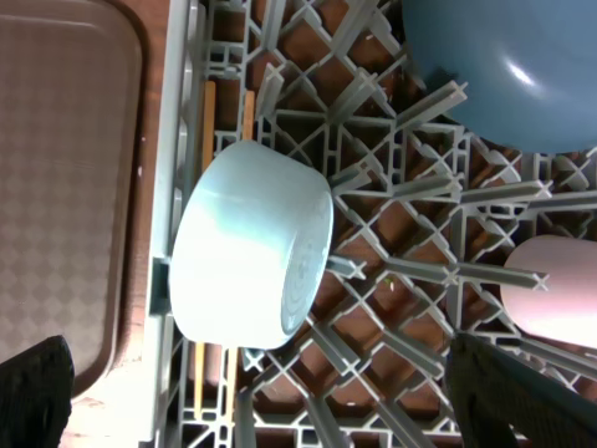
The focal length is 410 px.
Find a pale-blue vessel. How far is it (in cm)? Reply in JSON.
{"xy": [251, 243], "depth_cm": 18.0}
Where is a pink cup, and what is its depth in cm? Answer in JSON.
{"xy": [583, 293], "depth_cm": 23.0}
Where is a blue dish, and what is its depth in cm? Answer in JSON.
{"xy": [527, 62], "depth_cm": 22.3}
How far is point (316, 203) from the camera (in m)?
0.201
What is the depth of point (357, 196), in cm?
30.4
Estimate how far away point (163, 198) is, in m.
0.209
